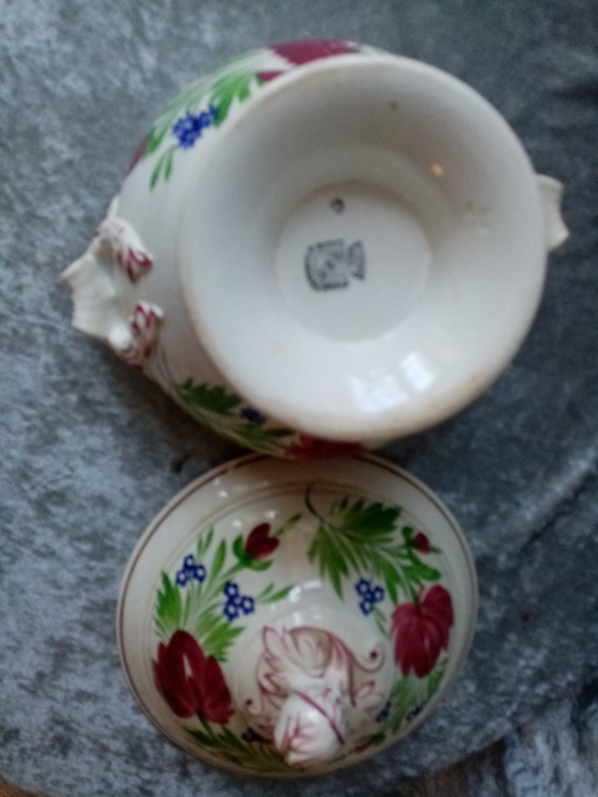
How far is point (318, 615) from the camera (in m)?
0.29
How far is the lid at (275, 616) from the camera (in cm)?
34.6
